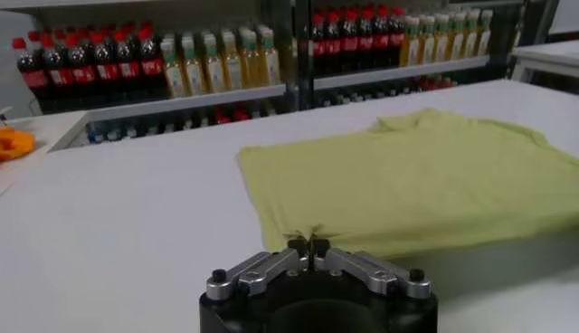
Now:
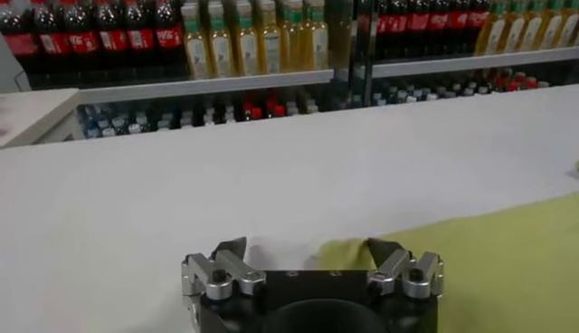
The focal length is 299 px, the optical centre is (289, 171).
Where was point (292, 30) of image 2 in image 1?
[249, 56]
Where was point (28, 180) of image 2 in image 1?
[74, 168]
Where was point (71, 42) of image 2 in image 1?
[74, 75]
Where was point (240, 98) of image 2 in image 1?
[212, 111]
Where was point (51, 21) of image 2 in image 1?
[58, 59]
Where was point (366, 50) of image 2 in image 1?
[307, 67]
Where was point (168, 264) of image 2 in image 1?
[161, 197]
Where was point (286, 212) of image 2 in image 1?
[224, 172]
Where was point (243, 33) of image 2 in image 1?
[211, 61]
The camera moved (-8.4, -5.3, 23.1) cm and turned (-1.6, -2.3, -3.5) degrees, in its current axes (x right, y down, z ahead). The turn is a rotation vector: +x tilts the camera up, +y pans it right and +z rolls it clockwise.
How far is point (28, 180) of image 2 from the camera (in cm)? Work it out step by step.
In image 1: (74, 168)
Lens distortion: small
Without the rotation = (74, 168) rotated by (1.6, 2.3, 3.5) degrees = (92, 147)
Parallax in x = 92 - 28 = 64 px
Pixels from centre = 92 - 289 = -197 px
Depth = (focal length * move right - pixels from centre * move ahead) / parallax = (299 * (-8.4) - (-197) * 23.1) / 64 = (-2511.6 - (-4550.7)) / 64 = 2039.1 / 64 = 31.9 cm
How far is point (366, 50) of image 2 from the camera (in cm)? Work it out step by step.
In image 1: (307, 67)
Lens distortion: small
Without the rotation = (307, 67) rotated by (1.6, 2.3, 3.5) degrees = (326, 59)
Parallax in x = 326 - 366 = -40 px
Pixels from centre = 326 - 289 = 37 px
Depth = (focal length * move right - pixels from centre * move ahead) / parallax = (299 * (-8.4) - 37 * 23.1) / (-40) = (-2511.6 - 854.7) / (-40) = -3366.3 / (-40) = 84.2 cm
